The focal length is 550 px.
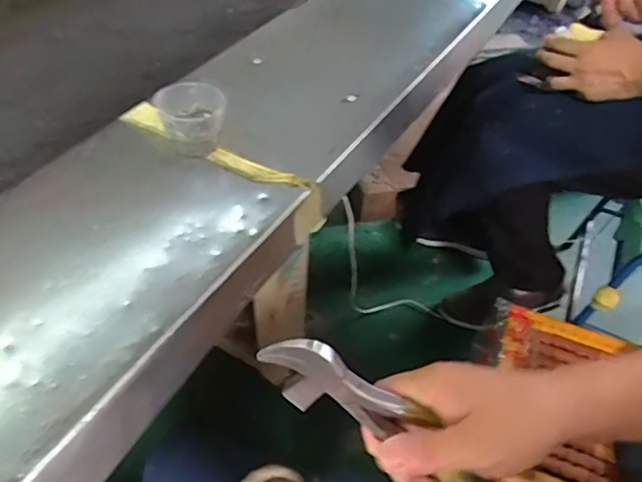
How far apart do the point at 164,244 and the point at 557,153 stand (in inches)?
23.46

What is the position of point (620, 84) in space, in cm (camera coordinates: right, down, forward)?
(41.3, -21.6, 76.5)

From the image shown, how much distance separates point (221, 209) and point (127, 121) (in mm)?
163

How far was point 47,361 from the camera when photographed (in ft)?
1.283

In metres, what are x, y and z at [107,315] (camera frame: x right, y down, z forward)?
(-0.161, 0.056, 0.418)

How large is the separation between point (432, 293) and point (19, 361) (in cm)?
97.0

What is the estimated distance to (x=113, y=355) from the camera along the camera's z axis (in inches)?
15.52

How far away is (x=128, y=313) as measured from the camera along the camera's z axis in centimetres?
41.9

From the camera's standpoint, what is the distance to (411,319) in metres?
1.204

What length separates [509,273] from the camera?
3.623 ft

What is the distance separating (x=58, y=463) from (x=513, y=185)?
753mm

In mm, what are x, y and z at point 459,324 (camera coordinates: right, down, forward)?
(298, 180, 1194)

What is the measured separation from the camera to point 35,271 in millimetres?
439

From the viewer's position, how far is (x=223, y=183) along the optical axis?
0.521 m

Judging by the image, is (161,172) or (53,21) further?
(53,21)

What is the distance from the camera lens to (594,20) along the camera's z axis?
84.1 centimetres

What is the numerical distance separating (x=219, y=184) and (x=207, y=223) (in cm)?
5.6

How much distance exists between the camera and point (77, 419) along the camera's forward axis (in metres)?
0.362

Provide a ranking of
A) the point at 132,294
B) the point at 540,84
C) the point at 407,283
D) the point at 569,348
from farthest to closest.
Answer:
the point at 407,283
the point at 540,84
the point at 569,348
the point at 132,294

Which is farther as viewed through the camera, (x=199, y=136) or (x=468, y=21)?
(x=468, y=21)

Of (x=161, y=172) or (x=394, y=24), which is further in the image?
(x=394, y=24)

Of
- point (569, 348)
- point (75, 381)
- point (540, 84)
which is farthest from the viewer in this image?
point (540, 84)

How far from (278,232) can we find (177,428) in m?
0.698
